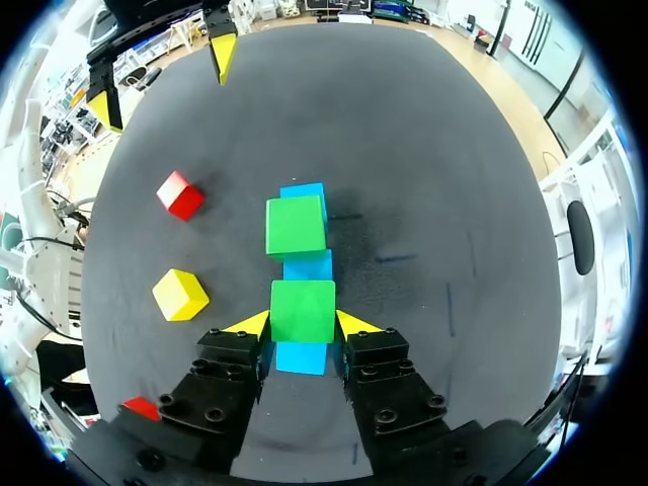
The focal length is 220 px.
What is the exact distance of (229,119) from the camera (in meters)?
0.214

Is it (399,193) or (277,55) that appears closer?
(399,193)

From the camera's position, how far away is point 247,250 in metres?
0.166

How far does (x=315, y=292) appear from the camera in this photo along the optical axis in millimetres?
87

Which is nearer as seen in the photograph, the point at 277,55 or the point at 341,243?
the point at 341,243

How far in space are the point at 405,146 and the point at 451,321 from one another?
0.165 metres

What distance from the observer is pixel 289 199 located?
0.112m

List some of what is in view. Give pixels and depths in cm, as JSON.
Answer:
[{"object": "green cube", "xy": [303, 307], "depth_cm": 8.5}]

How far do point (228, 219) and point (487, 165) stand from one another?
0.279 m

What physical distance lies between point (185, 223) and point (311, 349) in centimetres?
15.8

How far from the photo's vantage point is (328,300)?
0.086 meters

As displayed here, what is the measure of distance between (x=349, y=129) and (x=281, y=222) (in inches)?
5.59

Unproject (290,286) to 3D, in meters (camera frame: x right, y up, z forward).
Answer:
(-0.009, -0.021, 0.088)

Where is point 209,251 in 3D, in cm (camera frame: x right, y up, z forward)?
(-8.7, -1.3, 16.9)

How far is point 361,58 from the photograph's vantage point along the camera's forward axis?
0.237m

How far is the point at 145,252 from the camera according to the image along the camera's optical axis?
17.6 centimetres

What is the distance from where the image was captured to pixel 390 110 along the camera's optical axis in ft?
0.650

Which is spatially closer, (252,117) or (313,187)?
(313,187)
